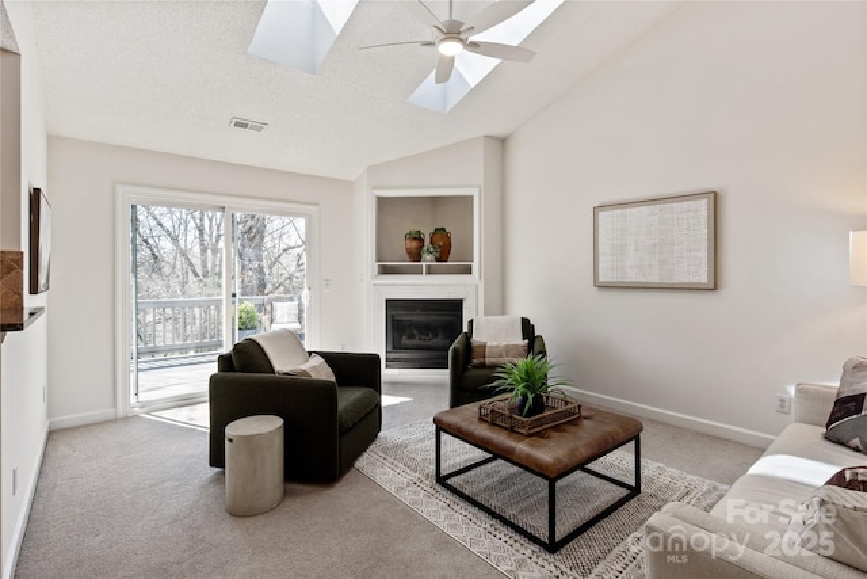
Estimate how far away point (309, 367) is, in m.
2.984
